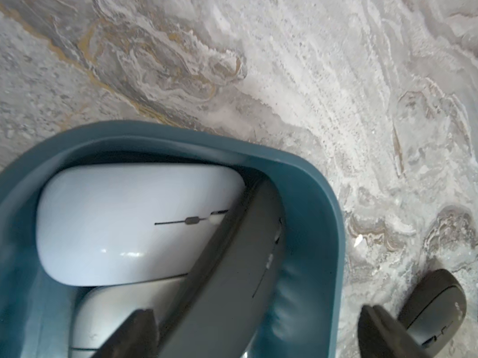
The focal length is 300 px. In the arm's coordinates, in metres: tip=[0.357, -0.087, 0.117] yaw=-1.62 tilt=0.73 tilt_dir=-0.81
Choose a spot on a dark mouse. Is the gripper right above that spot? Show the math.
Dark mouse: at (230, 280)
Where the gripper would land: (198, 266)
Error right in the picture ~ 0.014 m
Error up in the picture ~ -0.007 m
Picture right, in the arm's axes = (cos(yaw), sin(yaw)) = (cos(-1.62), sin(-1.62)) = (-0.049, -0.999)
Picture up, in the arm's axes = (-sin(yaw), cos(yaw)) = (0.999, -0.049)
Move = error right * picture right + error up * picture up = 0.014 * (-0.049, -0.999) + (-0.007) * (0.999, -0.049) = (-0.008, -0.014) m
Target = tip + move = (0.357, -0.087) + (-0.008, -0.014) = (0.349, -0.101) m
Distance to move = sqrt((-0.008)**2 + (-0.014)**2) = 0.016 m
Lined up (within 0.02 m)? 0.016 < 0.02, so yes
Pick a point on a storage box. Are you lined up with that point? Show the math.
Storage box: at (319, 227)
Where the gripper would land: (198, 266)
Error right in the picture ~ 0.074 m
Error up in the picture ~ 0.010 m
Picture right, in the arm's axes = (cos(yaw), sin(yaw)) = (cos(-1.62), sin(-1.62)) = (-0.049, -0.999)
Picture up, in the arm's axes = (-sin(yaw), cos(yaw)) = (0.999, -0.049)
Move = error right * picture right + error up * picture up = 0.074 * (-0.049, -0.999) + 0.010 * (0.999, -0.049) = (0.006, -0.074) m
Target = tip + move = (0.357, -0.087) + (0.006, -0.074) = (0.363, -0.161) m
Distance to move = sqrt(0.006**2 + (-0.074)**2) = 0.074 m
Lined up (within 0.02 m)? 0.074 >= 0.02, so no
